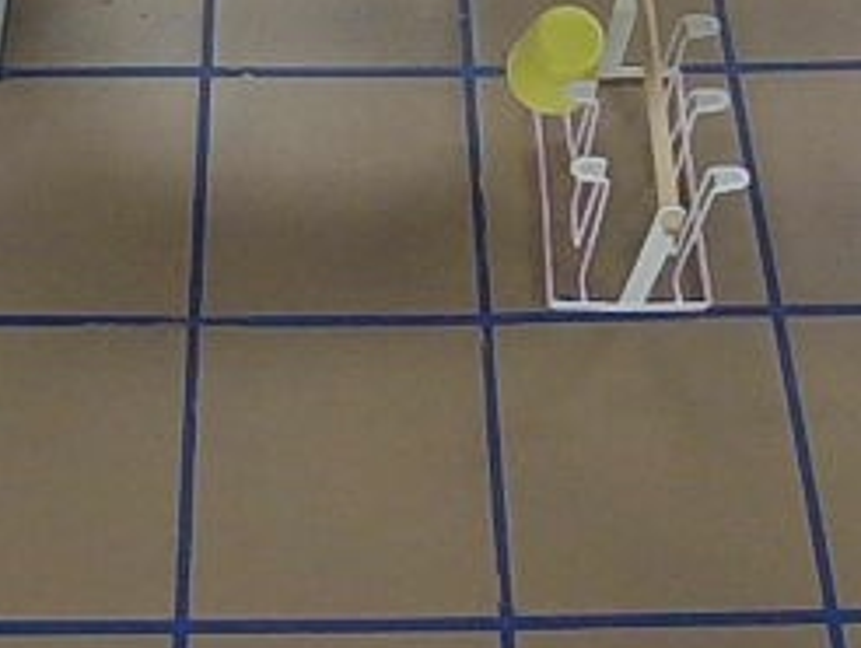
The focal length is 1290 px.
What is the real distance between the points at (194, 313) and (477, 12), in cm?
39.2
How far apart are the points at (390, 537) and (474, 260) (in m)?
0.240
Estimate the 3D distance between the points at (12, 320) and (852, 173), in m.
0.727
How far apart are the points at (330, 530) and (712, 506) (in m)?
0.292
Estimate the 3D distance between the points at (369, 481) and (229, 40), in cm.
42.8
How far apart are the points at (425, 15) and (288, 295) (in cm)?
30.8
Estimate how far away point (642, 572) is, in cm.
95.9
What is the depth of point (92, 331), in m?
1.058
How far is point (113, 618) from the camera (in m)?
0.949
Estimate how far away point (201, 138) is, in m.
1.147
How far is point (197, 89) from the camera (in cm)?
117.3
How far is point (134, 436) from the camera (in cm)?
101.6
